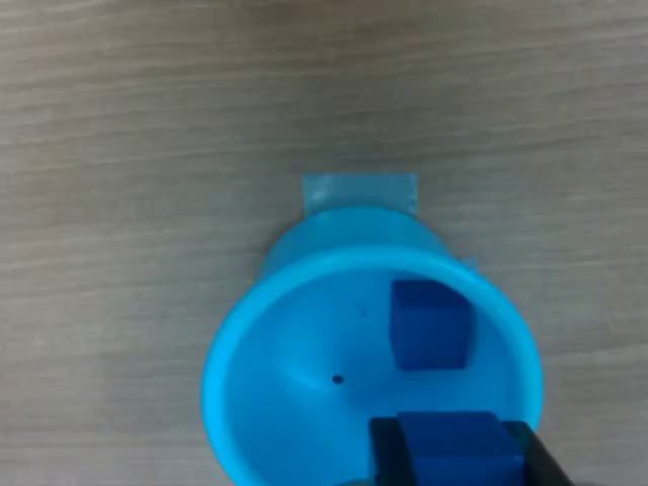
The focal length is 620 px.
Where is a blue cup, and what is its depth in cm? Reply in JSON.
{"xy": [300, 367], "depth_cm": 25.4}
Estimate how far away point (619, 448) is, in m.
0.278
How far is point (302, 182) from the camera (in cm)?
23.8
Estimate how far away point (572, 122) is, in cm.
23.0
